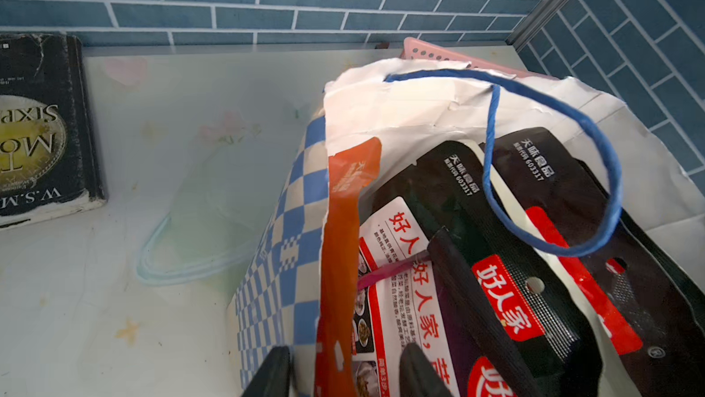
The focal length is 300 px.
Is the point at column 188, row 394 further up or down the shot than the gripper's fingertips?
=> down
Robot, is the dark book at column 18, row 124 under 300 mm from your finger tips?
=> no
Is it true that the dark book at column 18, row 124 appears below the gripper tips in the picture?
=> no
